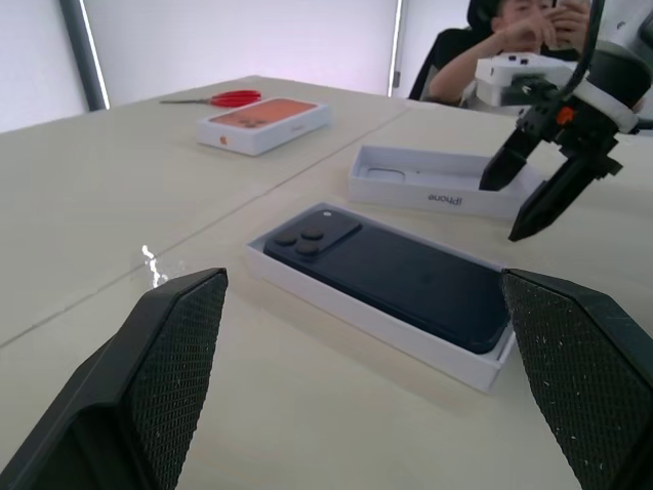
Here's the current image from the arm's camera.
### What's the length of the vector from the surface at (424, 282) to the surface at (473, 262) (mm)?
43 mm

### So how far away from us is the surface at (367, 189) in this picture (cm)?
38.6 cm

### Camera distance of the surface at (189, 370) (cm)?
7.7 cm

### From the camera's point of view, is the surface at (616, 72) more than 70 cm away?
Nope

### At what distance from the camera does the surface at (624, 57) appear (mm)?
272 mm

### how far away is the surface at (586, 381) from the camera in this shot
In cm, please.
7.0 cm

